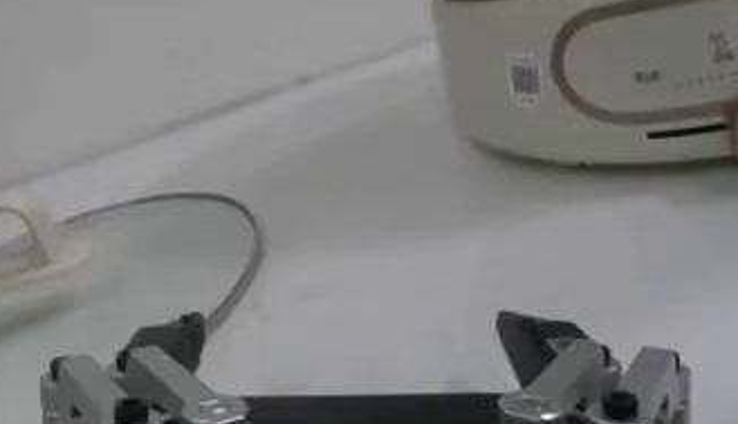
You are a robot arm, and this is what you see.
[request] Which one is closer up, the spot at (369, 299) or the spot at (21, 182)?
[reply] the spot at (369, 299)
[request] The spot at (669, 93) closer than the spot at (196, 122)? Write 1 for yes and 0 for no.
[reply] 1
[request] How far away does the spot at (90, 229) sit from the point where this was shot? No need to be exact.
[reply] 19 inches
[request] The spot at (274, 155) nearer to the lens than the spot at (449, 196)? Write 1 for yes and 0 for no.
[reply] 0
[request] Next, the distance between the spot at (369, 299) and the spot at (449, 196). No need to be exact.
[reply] 4 inches
